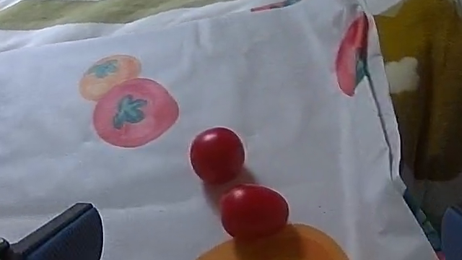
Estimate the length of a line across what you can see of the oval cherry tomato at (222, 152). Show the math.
True size ~ 3.1 cm
Edge pixels: (192, 168), (241, 143)
Apparent size = sqrt((241 - 192)**2 + (168 - 143)**2) = 55 px
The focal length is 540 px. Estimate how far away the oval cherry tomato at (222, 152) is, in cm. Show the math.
Distance from the camera = focal length * true size / apparent size = 540 * 3.1 / 55 = 30.4 cm
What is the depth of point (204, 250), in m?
0.272
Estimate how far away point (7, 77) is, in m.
0.381
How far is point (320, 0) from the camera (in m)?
0.406
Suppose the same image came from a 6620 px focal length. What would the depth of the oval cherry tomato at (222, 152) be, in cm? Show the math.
Distance from the camera = focal length * true size / apparent size = 6620 * 3.1 / 55 = 373.1 cm
